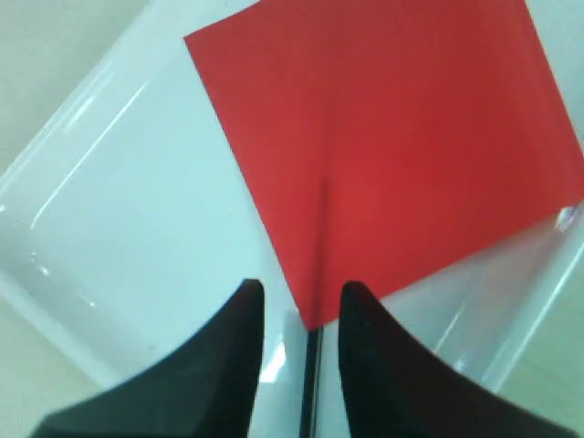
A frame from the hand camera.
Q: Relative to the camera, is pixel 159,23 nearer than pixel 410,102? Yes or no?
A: no
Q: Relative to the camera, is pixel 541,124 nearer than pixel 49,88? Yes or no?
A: yes
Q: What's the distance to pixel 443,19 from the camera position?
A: 18.4 cm
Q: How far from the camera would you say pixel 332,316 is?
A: 16.4 cm
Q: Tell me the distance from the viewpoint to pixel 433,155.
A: 17.2 cm
